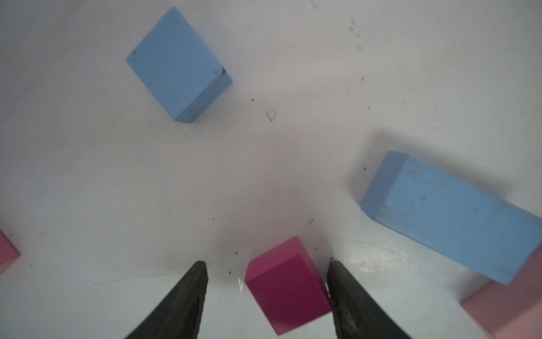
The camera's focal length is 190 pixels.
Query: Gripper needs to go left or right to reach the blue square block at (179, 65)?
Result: left
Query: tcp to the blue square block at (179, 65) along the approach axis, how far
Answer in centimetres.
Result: around 2.2 cm
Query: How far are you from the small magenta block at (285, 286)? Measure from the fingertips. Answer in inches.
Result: around 0.5 in
